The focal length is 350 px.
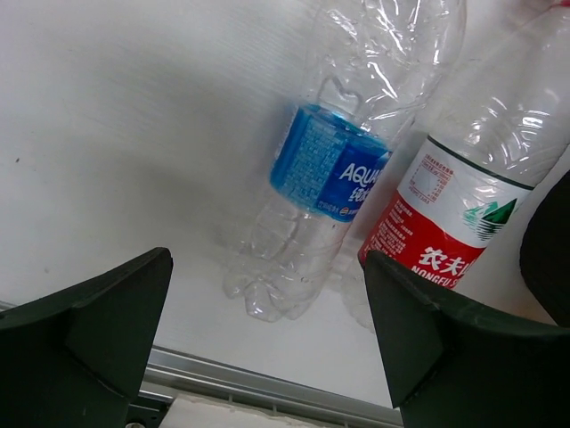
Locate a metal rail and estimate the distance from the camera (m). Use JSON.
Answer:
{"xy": [268, 388], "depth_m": 0.354}

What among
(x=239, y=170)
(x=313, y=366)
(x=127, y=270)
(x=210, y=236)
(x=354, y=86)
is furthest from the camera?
(x=313, y=366)

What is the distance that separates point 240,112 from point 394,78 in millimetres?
92

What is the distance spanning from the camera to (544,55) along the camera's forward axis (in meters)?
0.19

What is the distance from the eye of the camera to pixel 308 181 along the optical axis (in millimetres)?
172

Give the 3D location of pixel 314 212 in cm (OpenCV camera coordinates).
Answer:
(1.9, -0.2, 17.9)

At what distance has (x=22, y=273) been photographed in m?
0.26

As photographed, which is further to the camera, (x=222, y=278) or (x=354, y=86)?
(x=222, y=278)

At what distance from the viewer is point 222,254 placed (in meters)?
0.26

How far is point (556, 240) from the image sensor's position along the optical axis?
239 mm

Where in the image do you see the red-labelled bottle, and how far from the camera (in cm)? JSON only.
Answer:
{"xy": [450, 218], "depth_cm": 18.6}

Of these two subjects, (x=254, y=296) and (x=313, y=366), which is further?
(x=313, y=366)

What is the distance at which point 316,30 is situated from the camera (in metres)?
0.19

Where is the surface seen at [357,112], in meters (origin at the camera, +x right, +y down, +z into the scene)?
(0.048, -0.063, 0.211)

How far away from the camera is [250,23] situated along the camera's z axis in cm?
18.3

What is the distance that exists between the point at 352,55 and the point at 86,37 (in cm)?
14.3

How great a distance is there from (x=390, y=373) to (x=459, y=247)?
0.346 ft

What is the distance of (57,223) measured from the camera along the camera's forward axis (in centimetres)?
24.0

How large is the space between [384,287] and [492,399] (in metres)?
0.06
